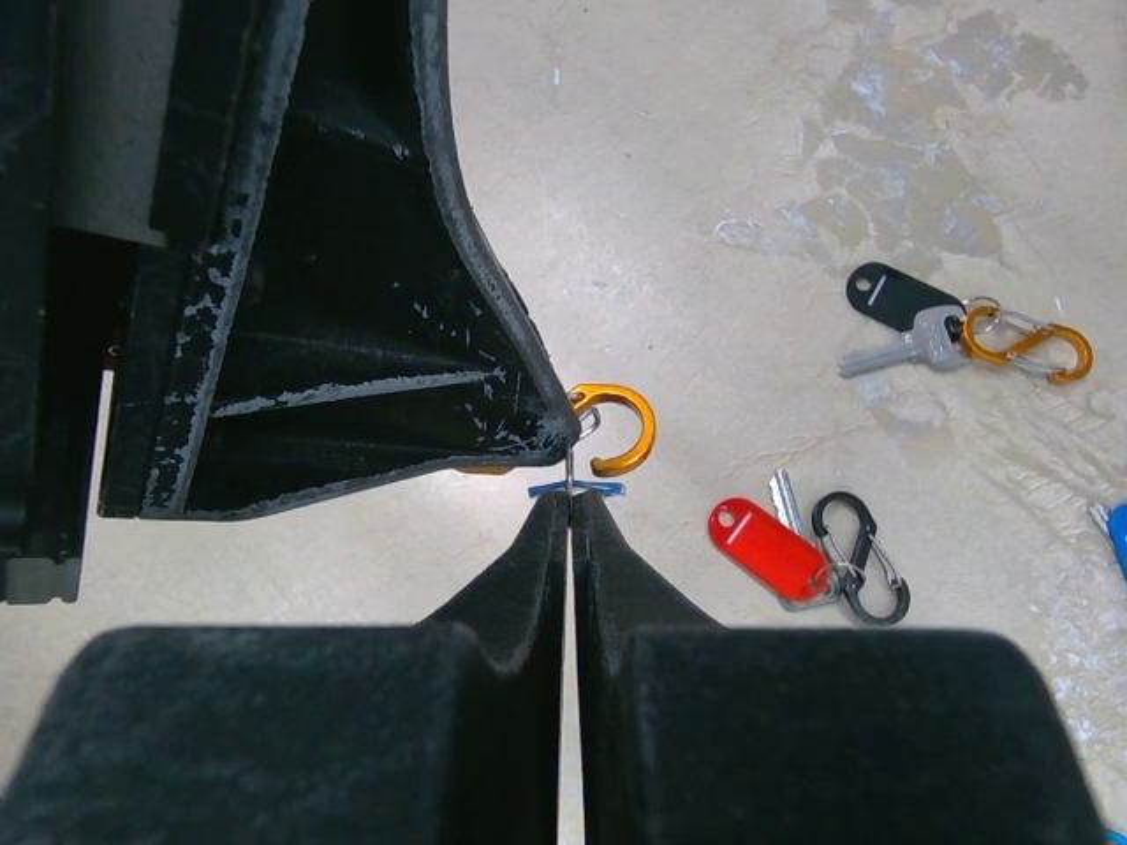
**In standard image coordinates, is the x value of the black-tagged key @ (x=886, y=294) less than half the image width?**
no

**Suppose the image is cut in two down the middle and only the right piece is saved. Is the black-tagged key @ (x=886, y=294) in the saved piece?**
yes

